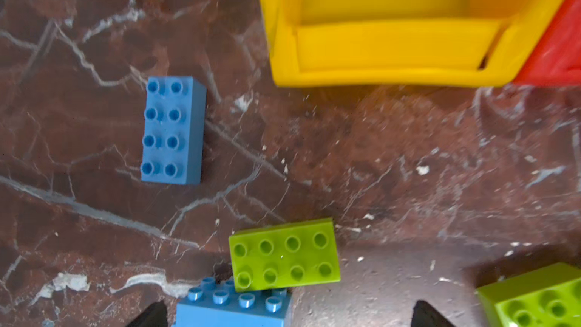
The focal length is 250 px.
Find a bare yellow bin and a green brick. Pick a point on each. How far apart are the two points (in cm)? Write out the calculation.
Bare yellow bin: pixel (429, 21), depth ~ 11.6 cm
Green brick: pixel (288, 254), depth ~ 15.1 cm
Offset in the image plane ~ 12.8 cm
Depth offset = 15.1 - 11.6 = 3.5 cm
Total distance = sqrt(offset in the image plane**2 + depth offset**2) = sqrt(12.8**2 + 3.5**2) = 13.3 cm
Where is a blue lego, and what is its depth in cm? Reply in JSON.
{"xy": [175, 94], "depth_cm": 15.9}
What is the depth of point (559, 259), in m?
0.146
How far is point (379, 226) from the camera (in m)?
0.161
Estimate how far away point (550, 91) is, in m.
0.148
